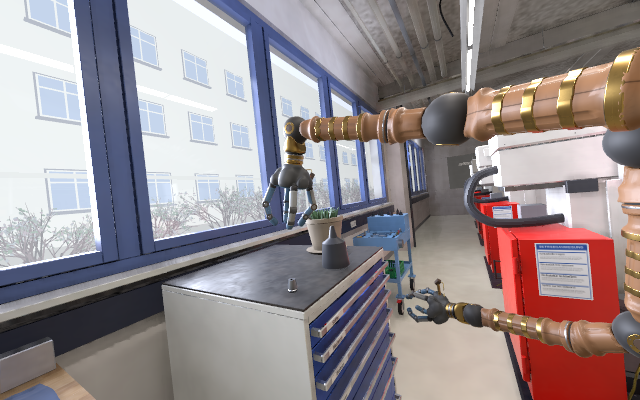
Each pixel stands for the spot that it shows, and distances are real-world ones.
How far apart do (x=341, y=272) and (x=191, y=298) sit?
0.587 metres

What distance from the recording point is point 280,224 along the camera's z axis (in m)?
2.126

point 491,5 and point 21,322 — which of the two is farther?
point 491,5

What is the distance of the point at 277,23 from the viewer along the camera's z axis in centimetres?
226.1

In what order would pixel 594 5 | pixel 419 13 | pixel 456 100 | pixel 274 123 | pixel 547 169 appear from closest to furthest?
pixel 456 100 < pixel 547 169 < pixel 274 123 < pixel 419 13 < pixel 594 5

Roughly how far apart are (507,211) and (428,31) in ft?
8.877

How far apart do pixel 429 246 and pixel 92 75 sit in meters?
5.656

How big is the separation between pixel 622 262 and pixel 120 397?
8.608 feet

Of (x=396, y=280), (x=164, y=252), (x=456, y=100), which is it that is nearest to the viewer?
(x=456, y=100)

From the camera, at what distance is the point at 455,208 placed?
10032 millimetres

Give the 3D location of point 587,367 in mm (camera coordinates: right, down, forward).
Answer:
(1337, 837, 1203)

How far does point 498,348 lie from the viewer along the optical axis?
1894 millimetres

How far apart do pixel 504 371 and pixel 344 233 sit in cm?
189.5

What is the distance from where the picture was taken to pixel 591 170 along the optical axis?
4.579 feet

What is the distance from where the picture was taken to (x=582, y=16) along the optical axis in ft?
11.294

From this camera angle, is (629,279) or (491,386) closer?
(629,279)

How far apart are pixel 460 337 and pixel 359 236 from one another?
50.93 inches

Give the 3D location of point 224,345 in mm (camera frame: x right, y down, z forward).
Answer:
(-333, 508, 840)

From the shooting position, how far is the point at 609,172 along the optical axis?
1.360 metres

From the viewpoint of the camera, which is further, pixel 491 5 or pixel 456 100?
pixel 491 5

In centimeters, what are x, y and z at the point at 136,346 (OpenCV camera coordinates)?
(-86.0, 68.7, 112.8)

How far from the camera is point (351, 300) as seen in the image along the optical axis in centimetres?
84.3

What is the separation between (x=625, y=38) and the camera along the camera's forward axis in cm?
313.9
